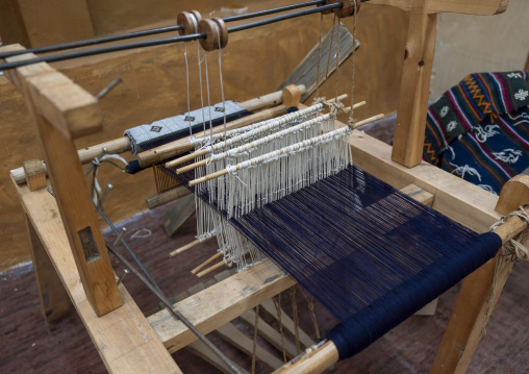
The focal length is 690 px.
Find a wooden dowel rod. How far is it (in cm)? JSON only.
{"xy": [126, 141], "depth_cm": 211.3}
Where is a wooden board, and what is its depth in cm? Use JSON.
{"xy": [221, 303], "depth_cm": 166.8}
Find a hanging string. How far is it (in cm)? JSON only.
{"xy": [221, 78], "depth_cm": 169.0}
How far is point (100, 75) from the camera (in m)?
2.765
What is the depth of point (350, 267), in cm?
169.9
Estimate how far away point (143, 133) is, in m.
2.119
